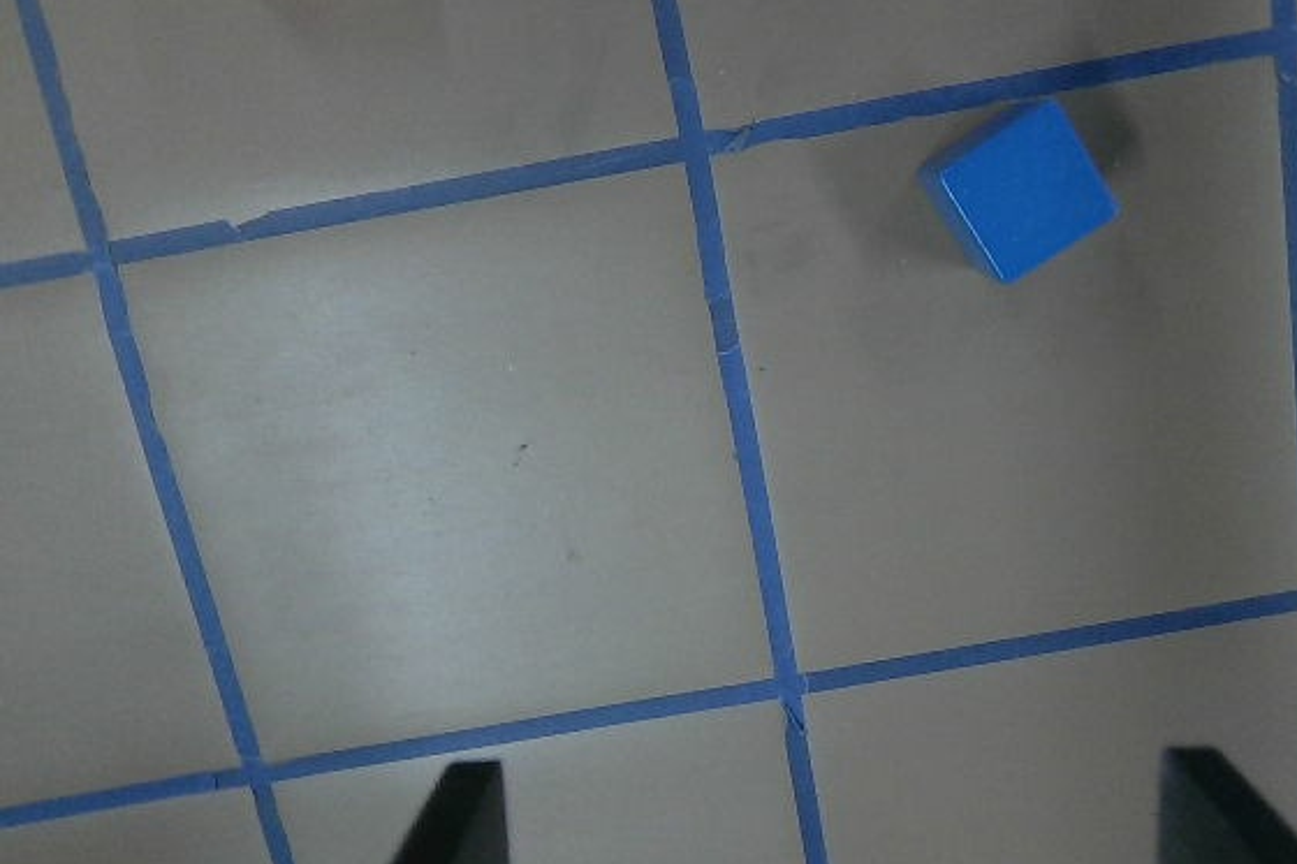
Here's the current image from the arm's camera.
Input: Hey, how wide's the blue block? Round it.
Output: 5 cm
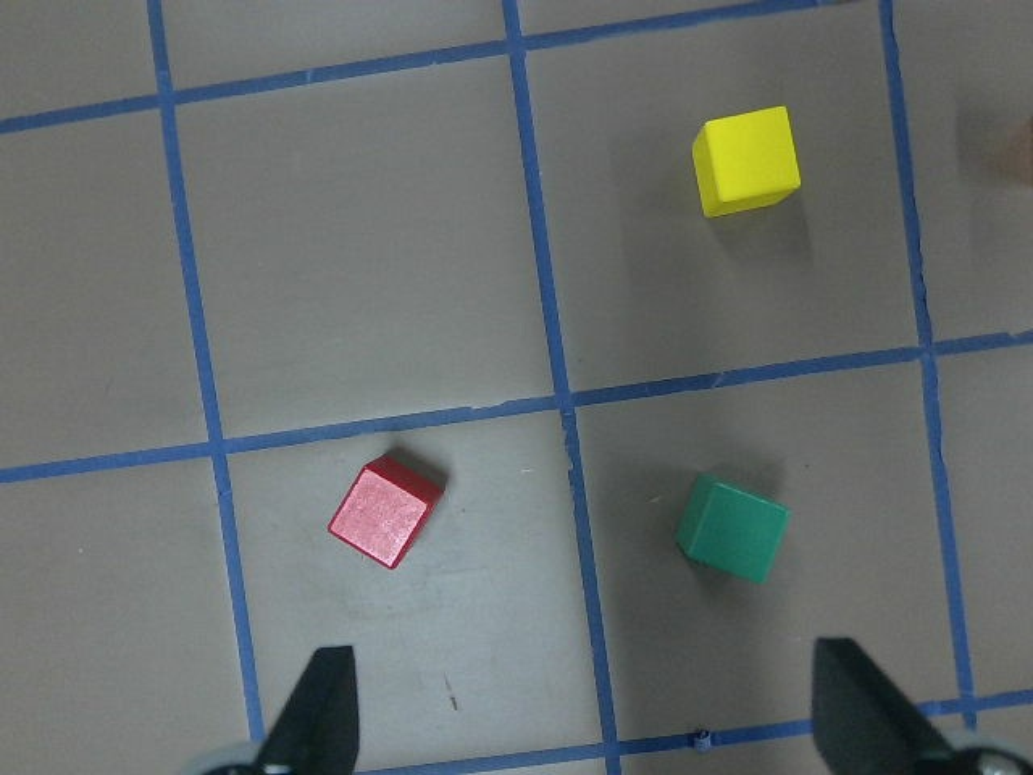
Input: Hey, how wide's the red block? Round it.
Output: 5 cm
